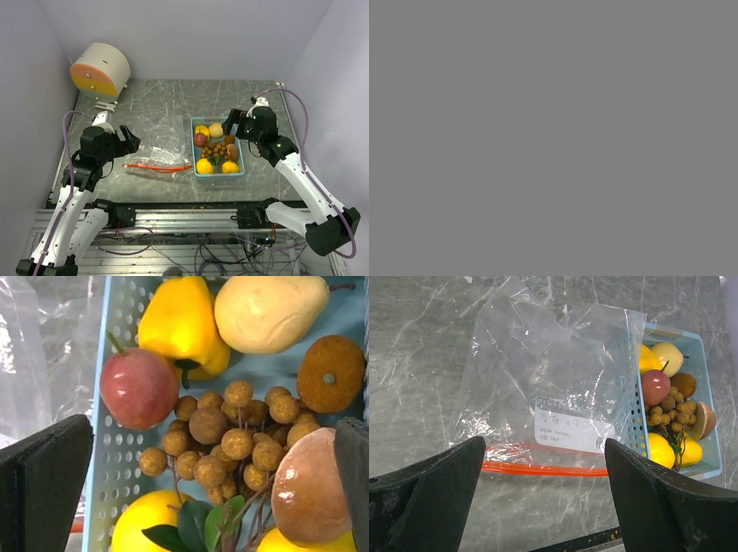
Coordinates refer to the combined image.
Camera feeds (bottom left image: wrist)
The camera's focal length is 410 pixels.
Could you check which is nearer to the camera, the pale pear at (269, 304) or the spot at (108, 310)?

the pale pear at (269, 304)

depth of the dark red apple at (140, 387)
Answer in cm.

30 centimetres

The dark red apple at (140, 387) to the spot at (46, 510), how far, in cm?

19 centimetres

Which has the lower depth value, the spot at (206, 524) or the spot at (46, 510)?

the spot at (46, 510)

Length of the straight line joining the pale pear at (269, 304) and the spot at (108, 310), in cm?

13 centimetres

dist the spot at (326, 277) to the spot at (360, 462), in cm?

26 centimetres

how far away is the spot at (206, 422) from the spot at (206, 524)
Answer in cm.

7 centimetres

Need the closer of the spot at (360, 462) and the spot at (106, 354) to the camera.

the spot at (360, 462)

